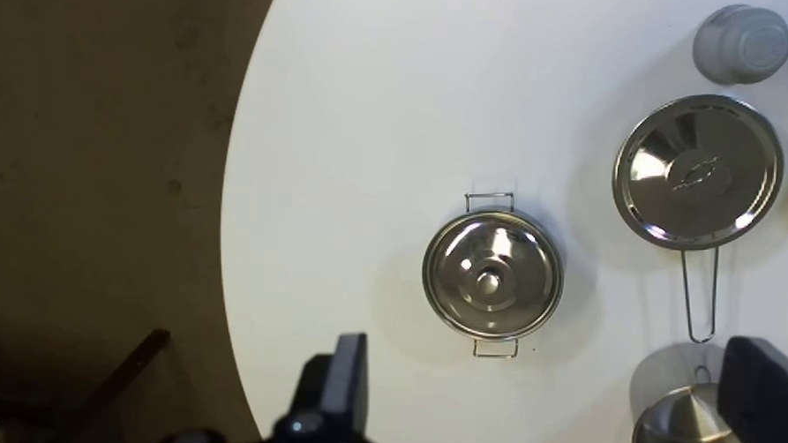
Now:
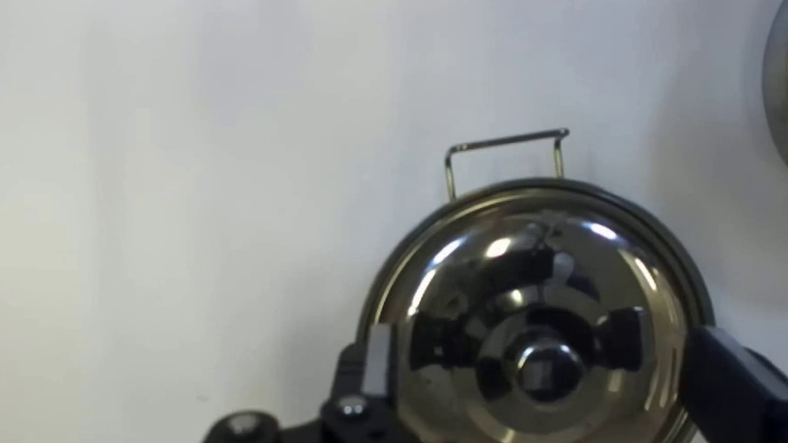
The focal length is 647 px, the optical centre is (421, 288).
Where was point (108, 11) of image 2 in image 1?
[345, 106]
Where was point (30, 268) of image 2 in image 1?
[305, 206]
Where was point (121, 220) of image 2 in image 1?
[342, 192]
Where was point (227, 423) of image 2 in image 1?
on the gripper
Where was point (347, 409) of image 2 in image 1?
on the gripper
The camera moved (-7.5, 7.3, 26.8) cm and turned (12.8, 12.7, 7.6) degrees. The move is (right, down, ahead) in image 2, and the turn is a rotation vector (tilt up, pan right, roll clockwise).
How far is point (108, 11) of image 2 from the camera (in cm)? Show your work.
In image 1: (345, 106)
Lens distortion: small
Without the rotation = (345, 106) rotated by (-12.8, -12.7, -7.6) degrees = (184, 271)
Shift in y = 271 - 11 = 260 px
Pixels from centre = 271 - 288 = -17 px
Depth = (focal length * move down - pixels from centre * move ahead) / shift = (647 * 7.3 - (-17) * 26.8) / 260 = (4723.1 - (-455.6)) / 260 = 5178.7 / 260 = 19.9 cm
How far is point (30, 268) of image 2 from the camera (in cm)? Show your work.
In image 1: (305, 206)
Lens distortion: small
Without the rotation = (305, 206) rotated by (-12.8, -12.7, -7.6) degrees = (147, 378)
Shift in x = 147 - 30 = 117 px
Pixels from centre = 147 - 421 = -274 px
Depth = (focal length * move right - pixels from centre * move ahead) / shift = (647 * (-7.5) - (-274) * 26.8) / 117 = (-4852.5 - (-7343.2)) / 117 = 2490.7 / 117 = 21.3 cm
